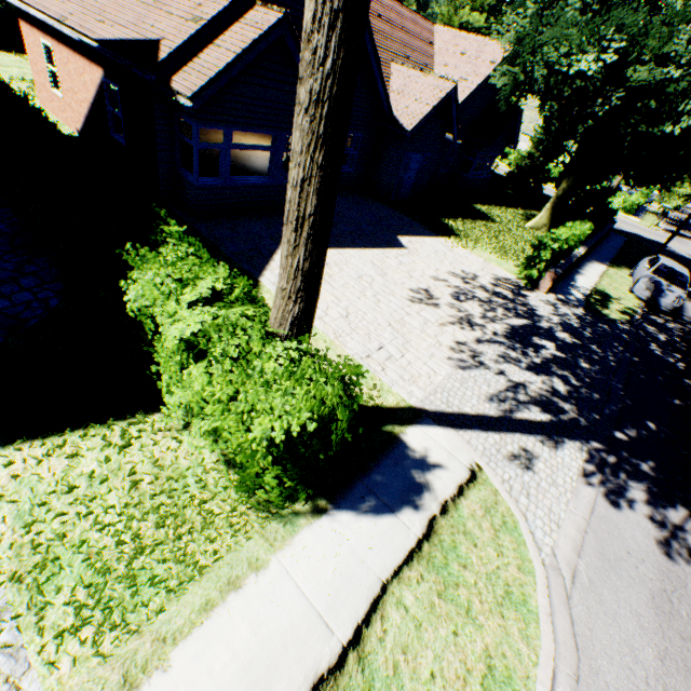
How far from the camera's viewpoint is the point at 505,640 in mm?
4273

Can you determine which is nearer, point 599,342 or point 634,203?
point 599,342

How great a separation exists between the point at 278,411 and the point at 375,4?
22206 mm

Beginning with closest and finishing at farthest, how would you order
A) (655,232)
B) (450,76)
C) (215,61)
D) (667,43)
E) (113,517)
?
(113,517), (215,61), (667,43), (450,76), (655,232)

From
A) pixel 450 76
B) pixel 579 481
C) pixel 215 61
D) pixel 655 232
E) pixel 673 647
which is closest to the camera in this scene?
pixel 673 647

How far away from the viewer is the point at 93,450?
4.77 m

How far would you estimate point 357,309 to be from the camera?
927cm

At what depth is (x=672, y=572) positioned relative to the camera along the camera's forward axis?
5711 mm

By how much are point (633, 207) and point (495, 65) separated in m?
28.8

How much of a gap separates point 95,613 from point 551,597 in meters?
5.71

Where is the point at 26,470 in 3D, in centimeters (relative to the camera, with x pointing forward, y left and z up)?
(438, 404, -158)

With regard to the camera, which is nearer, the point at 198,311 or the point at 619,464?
the point at 198,311

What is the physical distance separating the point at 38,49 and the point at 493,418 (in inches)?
795

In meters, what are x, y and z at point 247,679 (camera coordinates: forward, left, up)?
(3.43, 0.97, -3.32)

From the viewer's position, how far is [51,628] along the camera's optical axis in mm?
3408

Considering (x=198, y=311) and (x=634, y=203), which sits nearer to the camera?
(x=198, y=311)

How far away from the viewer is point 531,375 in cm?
898

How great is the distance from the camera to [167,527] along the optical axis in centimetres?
430

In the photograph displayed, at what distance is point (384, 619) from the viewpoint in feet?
13.5

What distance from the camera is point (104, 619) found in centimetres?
351

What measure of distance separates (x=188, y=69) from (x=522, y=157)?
2631cm

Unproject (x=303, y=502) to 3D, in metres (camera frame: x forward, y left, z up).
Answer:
(4.91, 0.59, -2.23)

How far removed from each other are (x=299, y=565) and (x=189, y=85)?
10385 millimetres
